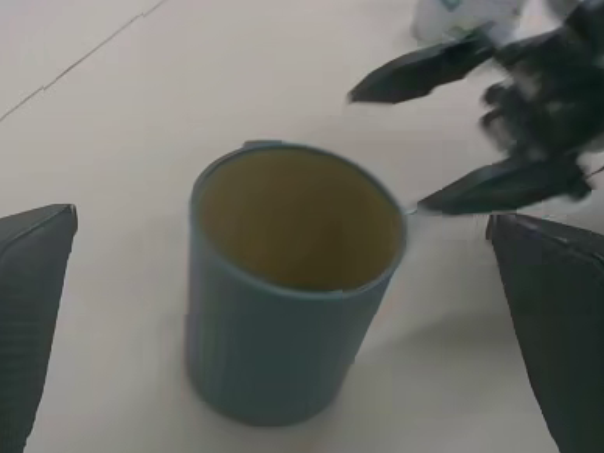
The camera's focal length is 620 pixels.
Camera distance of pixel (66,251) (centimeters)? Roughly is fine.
Roughly 10 cm.
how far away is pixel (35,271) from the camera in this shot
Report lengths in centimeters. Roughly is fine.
Roughly 8 cm.
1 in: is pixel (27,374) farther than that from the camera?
Yep.
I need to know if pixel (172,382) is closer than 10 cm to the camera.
Nope.
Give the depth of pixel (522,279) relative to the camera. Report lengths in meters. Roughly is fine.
Roughly 0.10 m.
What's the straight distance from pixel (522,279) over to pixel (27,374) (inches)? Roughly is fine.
Roughly 3 in.
